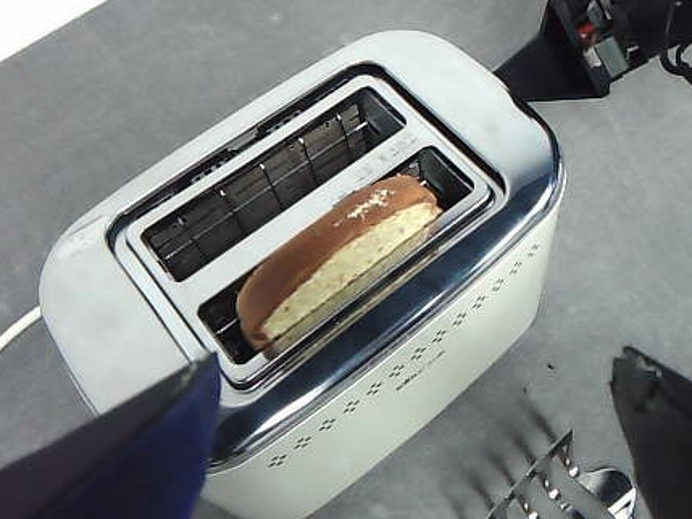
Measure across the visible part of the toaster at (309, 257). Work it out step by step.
Physical size ~ 21.0 cm
Edge pixels: (211, 130), (433, 415)
Size in pixels = sqrt((433 - 211)**2 + (415 - 130)**2) = 361 px
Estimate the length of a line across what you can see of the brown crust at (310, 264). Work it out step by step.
Physical size ~ 9.4 cm
Edge pixels: (241, 323), (413, 178)
Size in pixels = sqrt((413 - 241)**2 + (323 - 178)**2) = 225 px
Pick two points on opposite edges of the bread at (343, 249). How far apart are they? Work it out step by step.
Physical size ~ 9.6 cm
Edge pixels: (242, 327), (425, 187)
Size in pixels = sqrt((425 - 242)**2 + (327 - 187)**2) = 230 px
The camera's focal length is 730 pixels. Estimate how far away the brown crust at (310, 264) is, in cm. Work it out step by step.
Depth = focal length * physical size / size in pixels = 730 * 9.4 / 225 = 30.5 cm
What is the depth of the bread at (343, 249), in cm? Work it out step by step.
Depth = focal length * physical size / size in pixels = 730 * 9.6 / 230 = 30.5 cm
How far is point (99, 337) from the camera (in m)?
0.332
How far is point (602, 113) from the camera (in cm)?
60.0
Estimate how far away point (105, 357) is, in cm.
32.8
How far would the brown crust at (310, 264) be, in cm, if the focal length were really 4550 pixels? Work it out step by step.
Depth = focal length * physical size / size in pixels = 4550 * 9.4 / 225 = 190.1 cm
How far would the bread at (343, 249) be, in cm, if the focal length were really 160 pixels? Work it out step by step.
Depth = focal length * physical size / size in pixels = 160 * 9.6 / 230 = 6.7 cm
